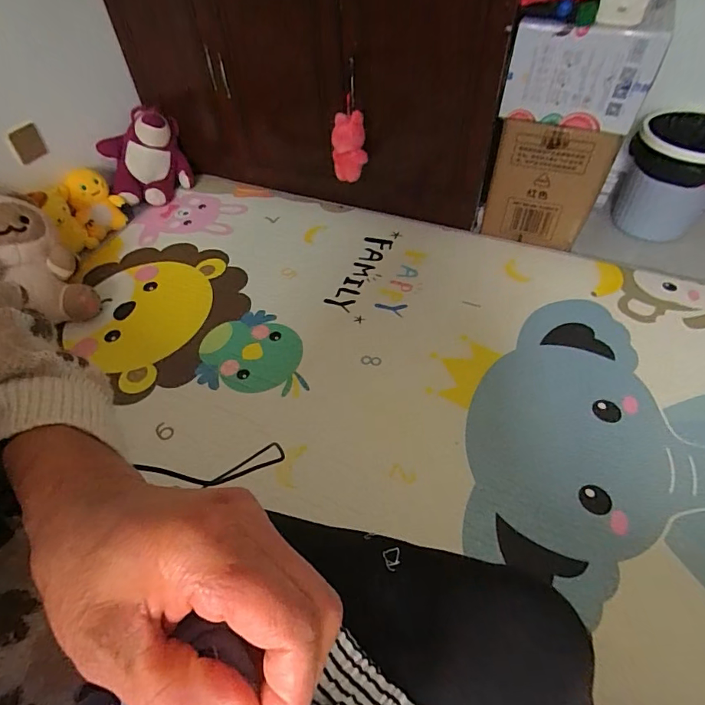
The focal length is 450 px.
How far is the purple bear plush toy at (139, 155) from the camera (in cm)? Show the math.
Endpoints: (132, 109), (168, 203)
Physical size ≈ 33.1 cm
Size in pixels = √((168 - 132)² + (203 - 109)²) = 101 px
Distance = focal length · physical size / size in pixels = 450 · 33.1 / 101 = 147.5 cm
